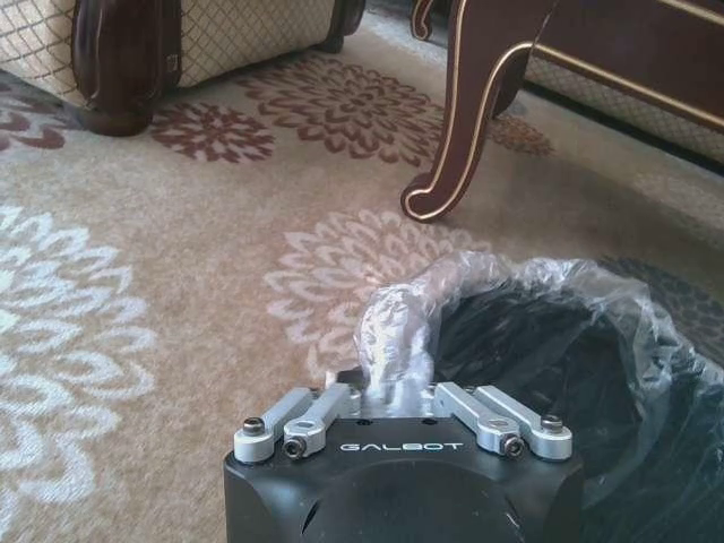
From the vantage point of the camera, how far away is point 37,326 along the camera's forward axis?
42.3 cm

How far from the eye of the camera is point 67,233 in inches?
20.36

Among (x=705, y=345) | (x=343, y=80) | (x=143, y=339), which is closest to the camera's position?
(x=143, y=339)

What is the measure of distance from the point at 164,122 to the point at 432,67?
1.031 metres

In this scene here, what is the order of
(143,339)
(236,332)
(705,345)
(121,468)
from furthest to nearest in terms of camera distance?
(705,345), (236,332), (143,339), (121,468)

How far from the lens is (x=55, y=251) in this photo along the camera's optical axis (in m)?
0.494

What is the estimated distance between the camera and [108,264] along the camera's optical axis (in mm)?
502

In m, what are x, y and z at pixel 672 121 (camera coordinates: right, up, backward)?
(1.058, 0.537, -1.509)

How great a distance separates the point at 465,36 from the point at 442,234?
298 mm

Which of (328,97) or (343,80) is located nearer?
(328,97)

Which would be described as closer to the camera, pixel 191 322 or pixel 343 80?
pixel 191 322

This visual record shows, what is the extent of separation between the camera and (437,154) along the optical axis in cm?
70.3

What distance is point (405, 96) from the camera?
3.929 ft

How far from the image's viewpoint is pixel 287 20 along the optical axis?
0.977 metres

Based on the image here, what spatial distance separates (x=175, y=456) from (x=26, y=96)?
2.145 ft

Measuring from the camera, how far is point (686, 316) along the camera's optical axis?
2.596 feet

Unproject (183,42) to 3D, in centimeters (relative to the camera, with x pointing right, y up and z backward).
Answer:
(-29.2, 38.4, -71.8)

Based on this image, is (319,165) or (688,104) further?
(319,165)

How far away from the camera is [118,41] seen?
0.588 m

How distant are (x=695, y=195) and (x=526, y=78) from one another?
66.7 cm

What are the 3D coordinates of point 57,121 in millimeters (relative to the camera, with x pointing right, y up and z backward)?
(-466, 238, -671)

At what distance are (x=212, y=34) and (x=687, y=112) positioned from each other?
73.5 centimetres

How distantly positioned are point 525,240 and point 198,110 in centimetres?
65.2
